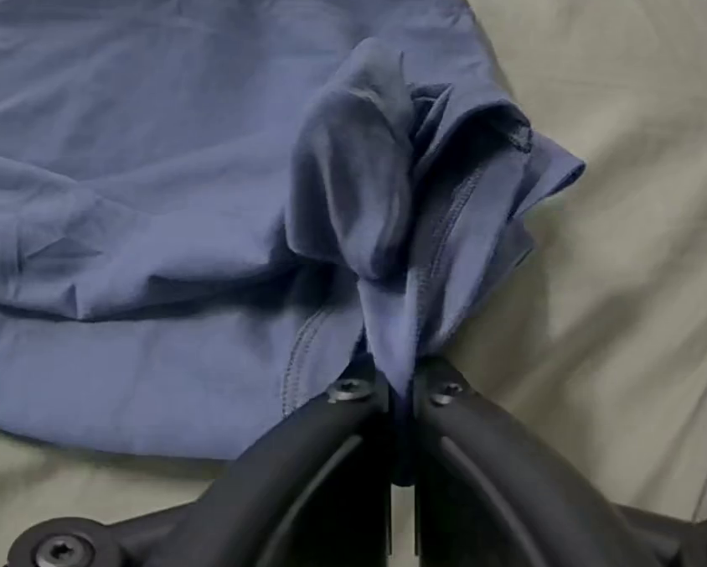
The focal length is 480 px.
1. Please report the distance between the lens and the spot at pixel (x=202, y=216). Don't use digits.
twenty centimetres
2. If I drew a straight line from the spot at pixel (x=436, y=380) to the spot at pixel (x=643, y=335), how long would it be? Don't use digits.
fifteen centimetres
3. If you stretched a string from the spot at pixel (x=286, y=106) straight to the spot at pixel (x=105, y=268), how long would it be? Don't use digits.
twelve centimetres
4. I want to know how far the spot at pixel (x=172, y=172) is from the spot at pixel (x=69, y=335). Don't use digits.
nine centimetres
